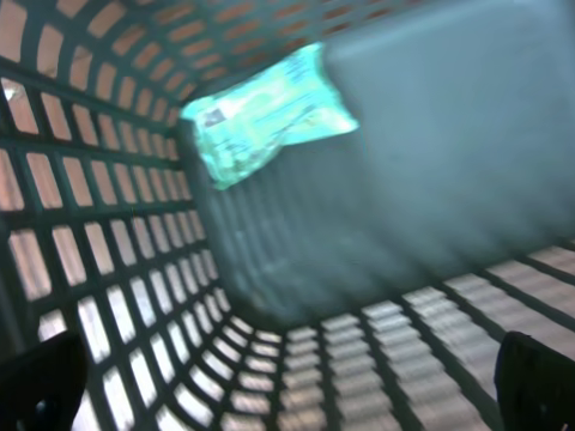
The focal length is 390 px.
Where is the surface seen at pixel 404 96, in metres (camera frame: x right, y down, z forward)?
(0.102, -0.104, 0.341)

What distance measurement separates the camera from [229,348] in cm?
28.9

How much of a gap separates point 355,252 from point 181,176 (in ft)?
0.546

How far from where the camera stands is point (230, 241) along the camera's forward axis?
35.2 cm

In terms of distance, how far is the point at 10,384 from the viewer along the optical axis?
6.7 centimetres

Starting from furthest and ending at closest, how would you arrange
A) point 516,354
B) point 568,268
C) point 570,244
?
point 570,244
point 568,268
point 516,354

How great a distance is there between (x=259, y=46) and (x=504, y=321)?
273 millimetres

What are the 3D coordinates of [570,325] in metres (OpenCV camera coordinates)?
(0.169, 0.066, 0.231)

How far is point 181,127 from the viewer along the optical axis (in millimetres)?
339

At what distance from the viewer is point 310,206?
34.8cm

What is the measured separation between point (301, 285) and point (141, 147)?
17.8 centimetres

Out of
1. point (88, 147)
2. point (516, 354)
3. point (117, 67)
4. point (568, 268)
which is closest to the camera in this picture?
point (516, 354)

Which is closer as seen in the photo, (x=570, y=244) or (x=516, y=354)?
(x=516, y=354)

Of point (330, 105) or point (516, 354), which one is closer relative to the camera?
point (516, 354)

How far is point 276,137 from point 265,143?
0.034 ft

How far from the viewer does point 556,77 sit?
33.1 centimetres

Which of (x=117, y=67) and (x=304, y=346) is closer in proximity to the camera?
(x=117, y=67)

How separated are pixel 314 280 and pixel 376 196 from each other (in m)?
0.093

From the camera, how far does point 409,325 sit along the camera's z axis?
29.0cm

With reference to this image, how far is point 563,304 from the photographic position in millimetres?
252

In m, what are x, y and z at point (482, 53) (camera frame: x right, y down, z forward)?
(0.168, -0.140, 0.334)

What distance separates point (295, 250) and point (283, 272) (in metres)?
0.022

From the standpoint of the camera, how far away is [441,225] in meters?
0.343
